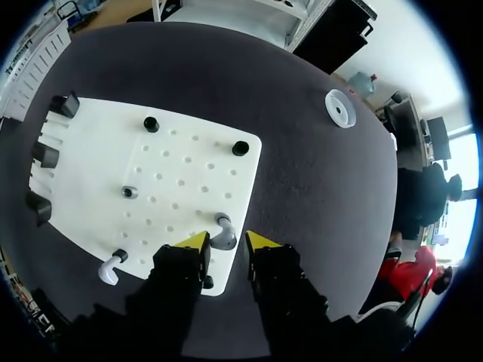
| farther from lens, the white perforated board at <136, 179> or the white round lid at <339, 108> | the white round lid |
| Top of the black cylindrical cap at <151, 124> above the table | 1.7 cm |
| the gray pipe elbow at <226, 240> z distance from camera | 9.6 cm |
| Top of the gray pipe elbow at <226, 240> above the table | 4.1 cm |
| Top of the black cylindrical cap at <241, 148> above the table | 1.9 cm |
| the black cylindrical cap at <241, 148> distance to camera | 12.8 cm |
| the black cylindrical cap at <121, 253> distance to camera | 10.2 cm |
